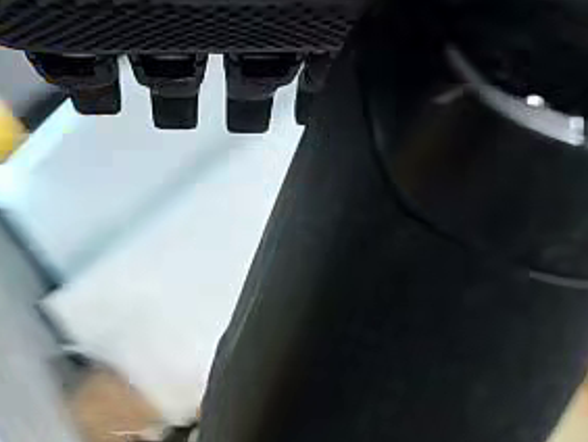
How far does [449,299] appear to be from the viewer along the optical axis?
6.8 centimetres

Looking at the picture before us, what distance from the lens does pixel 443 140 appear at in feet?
0.20

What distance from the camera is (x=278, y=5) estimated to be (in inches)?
2.63

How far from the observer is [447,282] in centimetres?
6.7

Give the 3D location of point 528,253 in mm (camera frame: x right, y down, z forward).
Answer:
(23, 3, 65)

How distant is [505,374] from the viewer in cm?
7.1

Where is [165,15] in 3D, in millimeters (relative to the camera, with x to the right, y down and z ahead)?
(-15, -24, 71)

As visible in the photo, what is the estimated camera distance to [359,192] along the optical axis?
67mm

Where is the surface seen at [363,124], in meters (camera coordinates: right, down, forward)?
(0.007, -0.010, 0.066)

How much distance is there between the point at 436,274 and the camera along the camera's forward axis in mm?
67

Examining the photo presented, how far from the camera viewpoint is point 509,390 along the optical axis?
72 millimetres

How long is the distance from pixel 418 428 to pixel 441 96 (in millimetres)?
38

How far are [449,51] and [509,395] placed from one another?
0.124 feet

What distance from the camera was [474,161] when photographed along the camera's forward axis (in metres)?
0.06

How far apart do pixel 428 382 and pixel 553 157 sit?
2.8cm
